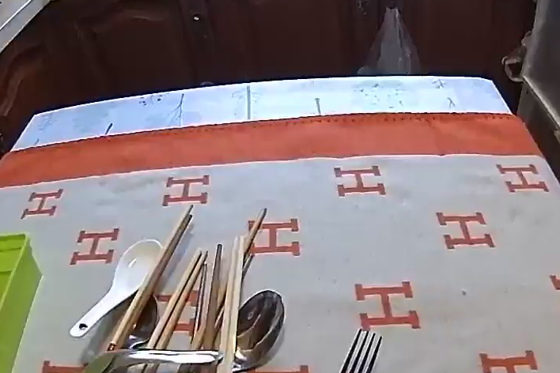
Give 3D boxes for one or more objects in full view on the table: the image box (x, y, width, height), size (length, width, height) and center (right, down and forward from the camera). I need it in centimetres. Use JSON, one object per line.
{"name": "white ceramic spoon", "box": [70, 239, 92, 99], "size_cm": [11.3, 2.9, 2.1], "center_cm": [-14.1, 8.5, 39.8]}

